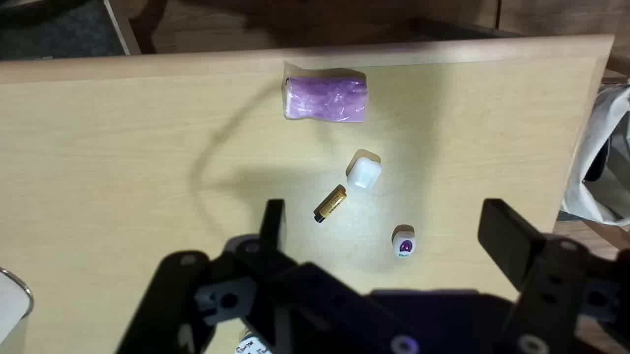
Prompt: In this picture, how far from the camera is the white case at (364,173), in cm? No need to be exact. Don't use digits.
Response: fifty-six centimetres

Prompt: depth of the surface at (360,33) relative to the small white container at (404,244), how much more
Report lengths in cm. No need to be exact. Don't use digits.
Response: sixty-one centimetres

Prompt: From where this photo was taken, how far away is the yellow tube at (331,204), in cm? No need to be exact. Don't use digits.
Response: fifty-nine centimetres

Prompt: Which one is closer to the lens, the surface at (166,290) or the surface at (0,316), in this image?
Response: the surface at (166,290)

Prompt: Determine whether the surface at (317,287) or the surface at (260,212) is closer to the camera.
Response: the surface at (317,287)

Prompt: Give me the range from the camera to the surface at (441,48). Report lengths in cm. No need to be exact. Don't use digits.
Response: fifty centimetres

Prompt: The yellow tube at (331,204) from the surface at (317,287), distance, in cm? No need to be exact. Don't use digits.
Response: fifty-one centimetres

